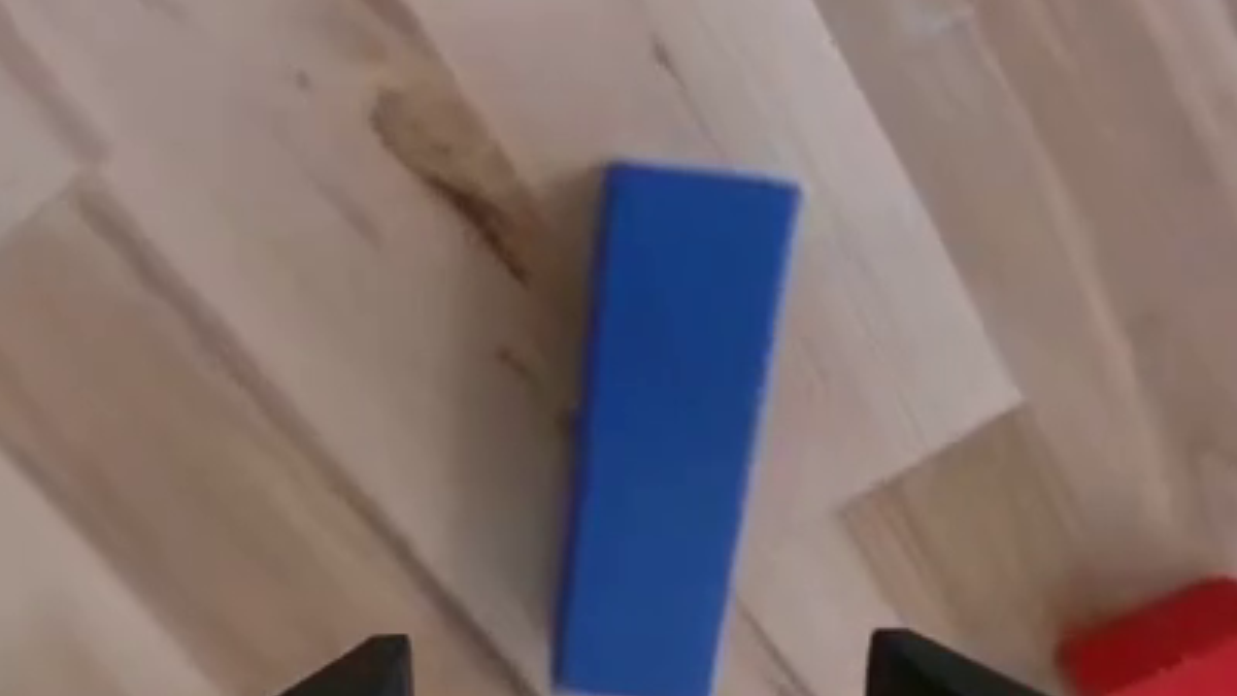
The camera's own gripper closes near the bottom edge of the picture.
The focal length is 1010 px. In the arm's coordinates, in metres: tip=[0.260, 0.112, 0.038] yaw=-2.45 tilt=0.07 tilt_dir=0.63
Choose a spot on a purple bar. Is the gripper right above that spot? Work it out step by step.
Purple bar: pixel (675, 431)
Where the gripper would land: (648, 543)
Error right in the picture ≈ 0.003 m
Error up in the picture ≈ 0.016 m
Picture right, in the arm's axes = (cos(yaw), sin(yaw)) = (cos(-2.45), sin(-2.45)) = (-0.770, -0.638)
Picture up, in the arm's axes = (-sin(yaw), cos(yaw)) = (0.638, -0.770)
Move = error right · picture right + error up · picture up = 0.003 · (-0.770, -0.638) + 0.016 · (0.638, -0.770) = (0.008, -0.014) m
Target = tip + move = (0.260, 0.112) + (0.008, -0.014) = (0.268, 0.098) m
Length of the move = √(0.008² + (-0.014)²) = 0.016 m
Lined up (within 0.02 m)? 0.016 < 0.02, so yes
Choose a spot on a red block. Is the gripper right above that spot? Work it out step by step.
Red block: pixel (1207, 694)
Where the gripper would land: (648, 543)
Error right in the picture ≈ 0.086 m
Error up in the picture ≈ -0.025 m
Picture right, in the arm's axes = (cos(yaw), sin(yaw)) = (cos(-2.45), sin(-2.45)) = (-0.770, -0.638)
Picture up, in the arm's axes = (-sin(yaw), cos(yaw)) = (0.638, -0.770)
Move = error right · picture right + error up · picture up = 0.086 · (-0.770, -0.638) + (-0.025) · (0.638, -0.770) = (-0.082, -0.036) m
Target = tip + move = (0.260, 0.112) + (-0.082, -0.036) = (0.178, 0.076) m
Length of the move = √((-0.082)² + (-0.036)²) = 0.090 m
Lined up (within 0.02 m)? 0.090 ≥ 0.02, so no
